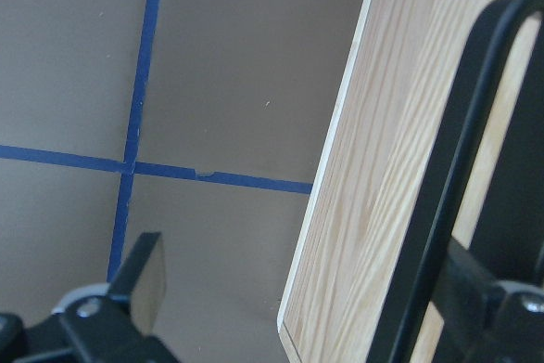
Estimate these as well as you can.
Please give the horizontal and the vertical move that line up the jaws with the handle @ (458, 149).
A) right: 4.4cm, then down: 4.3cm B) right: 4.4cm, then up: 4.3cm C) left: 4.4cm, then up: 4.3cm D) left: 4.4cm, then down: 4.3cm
B
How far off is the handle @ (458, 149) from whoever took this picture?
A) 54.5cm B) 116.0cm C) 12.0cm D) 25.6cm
C
